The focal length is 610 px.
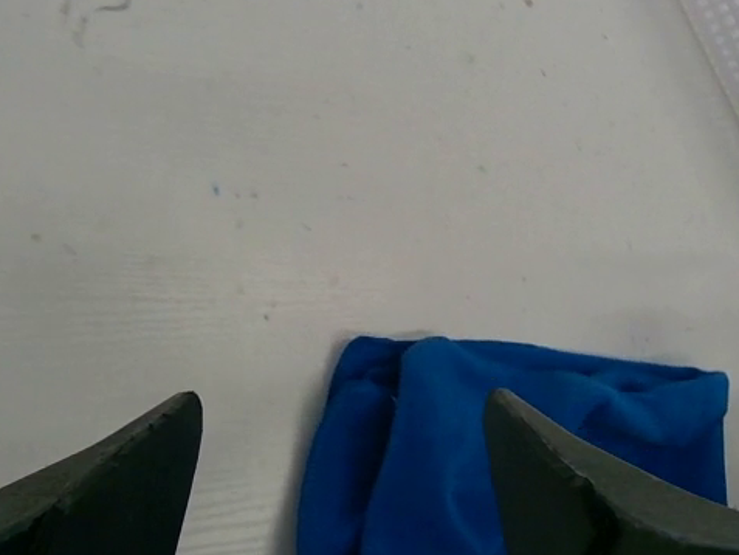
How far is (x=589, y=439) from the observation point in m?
0.349

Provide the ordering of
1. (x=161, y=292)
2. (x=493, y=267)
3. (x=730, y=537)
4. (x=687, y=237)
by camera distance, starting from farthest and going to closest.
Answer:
(x=687, y=237)
(x=493, y=267)
(x=161, y=292)
(x=730, y=537)

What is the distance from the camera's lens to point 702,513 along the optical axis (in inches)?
2.86

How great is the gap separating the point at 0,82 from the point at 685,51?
46.5 centimetres

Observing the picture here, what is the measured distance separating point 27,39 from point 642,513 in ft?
0.926

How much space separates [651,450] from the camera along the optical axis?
1.205 ft

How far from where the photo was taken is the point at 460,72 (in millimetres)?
360

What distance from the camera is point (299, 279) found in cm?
29.6

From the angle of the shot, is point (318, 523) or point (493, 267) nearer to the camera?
point (318, 523)

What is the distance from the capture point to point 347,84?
0.323 metres

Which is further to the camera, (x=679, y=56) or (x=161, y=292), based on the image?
(x=679, y=56)

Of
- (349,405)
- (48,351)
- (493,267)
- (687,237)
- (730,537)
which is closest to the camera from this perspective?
(730,537)

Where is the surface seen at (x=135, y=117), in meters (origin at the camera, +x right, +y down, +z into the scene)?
(-0.103, -0.071, 0.269)

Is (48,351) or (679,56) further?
(679,56)

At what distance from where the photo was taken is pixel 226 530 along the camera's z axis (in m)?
0.264

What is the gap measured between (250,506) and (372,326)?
0.343ft

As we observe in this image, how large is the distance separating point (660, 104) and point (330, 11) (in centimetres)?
26.8

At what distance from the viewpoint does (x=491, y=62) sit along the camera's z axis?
0.372 metres

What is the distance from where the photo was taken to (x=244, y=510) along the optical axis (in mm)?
269

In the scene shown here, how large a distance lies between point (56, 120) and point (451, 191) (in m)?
0.201

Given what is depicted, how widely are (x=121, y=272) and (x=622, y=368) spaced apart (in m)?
0.297

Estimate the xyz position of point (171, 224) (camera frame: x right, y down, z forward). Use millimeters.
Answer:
(-88, -24, 271)

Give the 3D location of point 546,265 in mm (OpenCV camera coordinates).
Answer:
(110, -7, 373)
